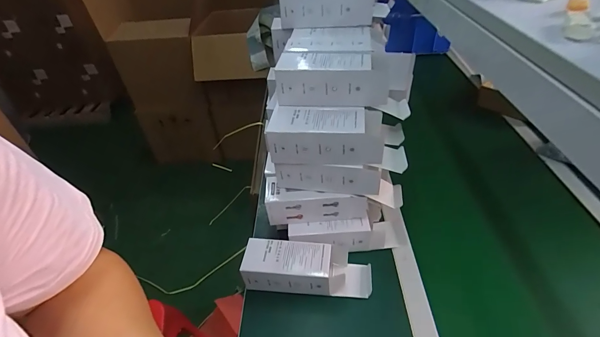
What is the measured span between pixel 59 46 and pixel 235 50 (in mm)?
1583

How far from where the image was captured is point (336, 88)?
541mm

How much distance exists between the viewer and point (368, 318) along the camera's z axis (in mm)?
560

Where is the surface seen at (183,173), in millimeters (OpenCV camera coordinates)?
(-759, 30, 2073)

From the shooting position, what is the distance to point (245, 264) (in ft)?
1.912

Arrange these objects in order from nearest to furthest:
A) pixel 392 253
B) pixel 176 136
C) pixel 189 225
pixel 392 253
pixel 189 225
pixel 176 136

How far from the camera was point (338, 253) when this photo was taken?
631 millimetres

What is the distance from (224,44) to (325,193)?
3.815ft

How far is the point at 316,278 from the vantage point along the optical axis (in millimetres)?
561

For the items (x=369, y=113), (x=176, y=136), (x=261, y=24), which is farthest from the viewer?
(x=176, y=136)

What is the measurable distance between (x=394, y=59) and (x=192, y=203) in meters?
1.546

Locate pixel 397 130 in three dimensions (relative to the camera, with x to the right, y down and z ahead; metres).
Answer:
(0.194, -0.075, 0.632)

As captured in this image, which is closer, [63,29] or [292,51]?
[292,51]

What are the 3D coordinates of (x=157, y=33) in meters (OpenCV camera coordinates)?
(-0.708, -0.668, 1.579)

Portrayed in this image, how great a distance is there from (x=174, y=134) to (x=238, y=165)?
432 mm

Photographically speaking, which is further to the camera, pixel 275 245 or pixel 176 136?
pixel 176 136

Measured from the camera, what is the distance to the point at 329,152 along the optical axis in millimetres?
539

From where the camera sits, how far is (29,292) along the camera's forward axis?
233 mm

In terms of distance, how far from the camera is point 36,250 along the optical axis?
0.224 m

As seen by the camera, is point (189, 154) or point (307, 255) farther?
point (189, 154)

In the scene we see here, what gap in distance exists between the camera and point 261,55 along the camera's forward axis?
5.171 ft

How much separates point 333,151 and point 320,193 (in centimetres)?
10.5

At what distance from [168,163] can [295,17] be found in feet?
5.648
